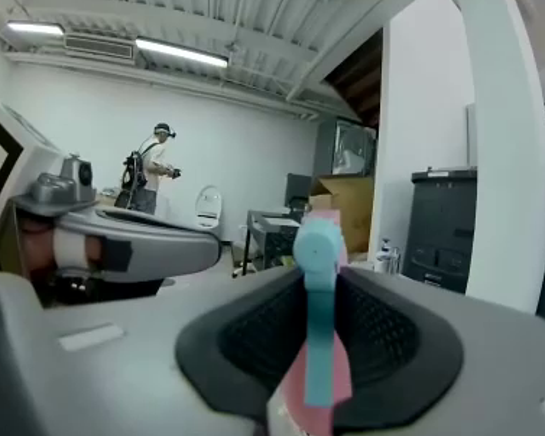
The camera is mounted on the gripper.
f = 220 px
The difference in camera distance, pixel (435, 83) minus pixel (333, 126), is -0.84 metres.
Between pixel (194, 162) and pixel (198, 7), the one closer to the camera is pixel (198, 7).
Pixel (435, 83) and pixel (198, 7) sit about 2.59 metres from each other.
